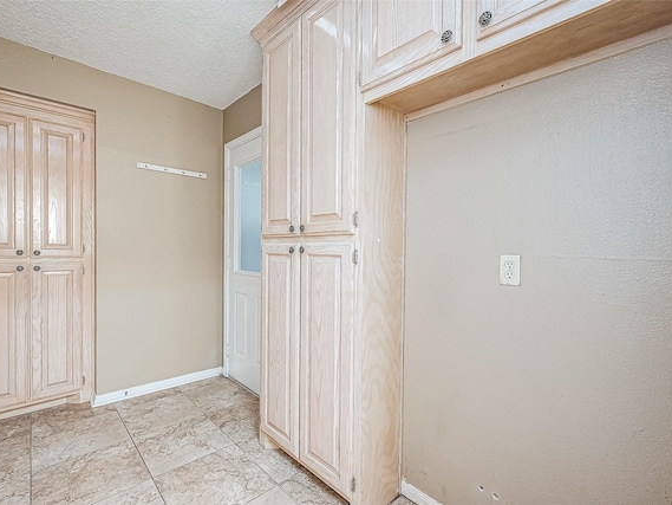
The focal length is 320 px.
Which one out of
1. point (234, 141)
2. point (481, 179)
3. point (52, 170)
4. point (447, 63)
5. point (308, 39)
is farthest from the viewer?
point (234, 141)

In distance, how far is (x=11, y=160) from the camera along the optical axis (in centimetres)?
214

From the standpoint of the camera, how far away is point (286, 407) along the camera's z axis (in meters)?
1.76

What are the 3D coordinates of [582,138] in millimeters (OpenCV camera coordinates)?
(822, -378, 1113)

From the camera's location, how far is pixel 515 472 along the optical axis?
4.13ft

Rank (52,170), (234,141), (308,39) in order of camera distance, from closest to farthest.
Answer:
(308,39)
(52,170)
(234,141)

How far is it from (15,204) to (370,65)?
8.29 feet

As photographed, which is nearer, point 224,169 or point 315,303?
point 315,303

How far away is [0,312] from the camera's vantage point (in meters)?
2.12

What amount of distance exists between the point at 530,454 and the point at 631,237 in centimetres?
84

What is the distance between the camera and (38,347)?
2252 mm

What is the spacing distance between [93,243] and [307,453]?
2173mm

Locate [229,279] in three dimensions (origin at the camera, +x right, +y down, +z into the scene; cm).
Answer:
(-101, 26, 302)

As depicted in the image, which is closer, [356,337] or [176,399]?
[356,337]

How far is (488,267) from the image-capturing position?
1337 mm

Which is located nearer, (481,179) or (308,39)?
(481,179)

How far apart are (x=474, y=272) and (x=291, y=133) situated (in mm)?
1135

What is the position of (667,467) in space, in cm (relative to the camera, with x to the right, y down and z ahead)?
(96, 62, 97)

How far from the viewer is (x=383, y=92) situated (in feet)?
4.35

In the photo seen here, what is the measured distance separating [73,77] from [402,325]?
9.39 feet

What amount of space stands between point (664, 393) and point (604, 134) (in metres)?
0.80

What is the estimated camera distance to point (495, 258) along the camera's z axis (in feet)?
4.32

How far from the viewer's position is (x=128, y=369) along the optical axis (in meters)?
2.56
